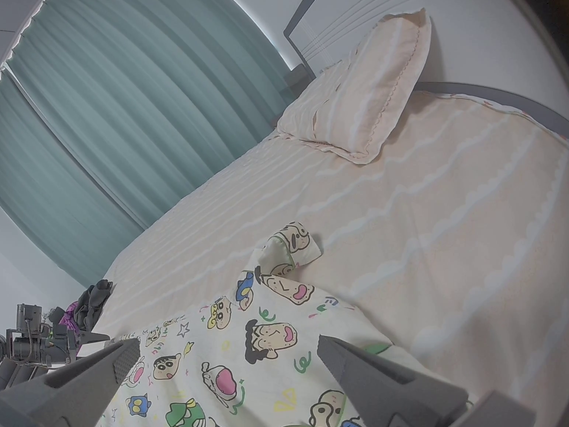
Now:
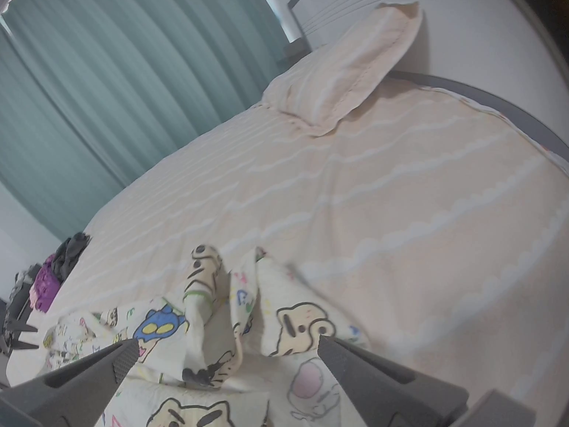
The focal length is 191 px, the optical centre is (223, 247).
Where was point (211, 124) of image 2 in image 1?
[226, 161]
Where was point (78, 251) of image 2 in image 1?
[102, 300]
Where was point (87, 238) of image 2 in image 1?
[110, 285]
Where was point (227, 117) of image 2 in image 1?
[240, 153]
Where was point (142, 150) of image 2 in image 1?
[158, 193]
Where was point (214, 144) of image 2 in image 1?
[238, 181]
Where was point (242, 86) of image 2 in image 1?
[251, 120]
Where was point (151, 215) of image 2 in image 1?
[185, 265]
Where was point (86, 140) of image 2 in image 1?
[102, 186]
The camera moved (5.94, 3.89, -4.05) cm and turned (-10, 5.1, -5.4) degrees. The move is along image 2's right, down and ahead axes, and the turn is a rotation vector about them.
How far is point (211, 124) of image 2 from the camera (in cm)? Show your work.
In image 1: (226, 161)
Lens distortion: too large to triangulate
Estimated depth ≈ 131.5 cm
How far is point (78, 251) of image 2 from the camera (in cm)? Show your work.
In image 1: (102, 300)
Lens distortion: too large to triangulate
Estimated depth ≈ 75.6 cm
